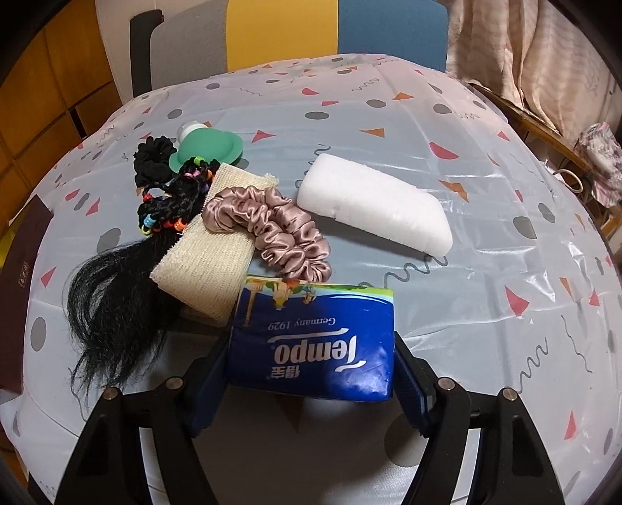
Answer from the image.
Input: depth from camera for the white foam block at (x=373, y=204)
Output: Its depth is about 12.8 cm.
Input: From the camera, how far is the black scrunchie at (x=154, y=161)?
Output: 17.7 cm or so.
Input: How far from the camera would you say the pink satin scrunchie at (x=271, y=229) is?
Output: Approximately 11.7 cm.
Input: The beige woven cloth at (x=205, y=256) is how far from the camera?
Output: The beige woven cloth at (x=205, y=256) sits about 11.8 cm away.
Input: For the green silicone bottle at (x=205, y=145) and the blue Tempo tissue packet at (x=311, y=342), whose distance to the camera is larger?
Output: The green silicone bottle is the farther one.
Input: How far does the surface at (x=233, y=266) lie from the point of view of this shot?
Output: I'd say 12.2 cm.
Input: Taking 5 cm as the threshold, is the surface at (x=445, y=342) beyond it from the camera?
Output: Yes
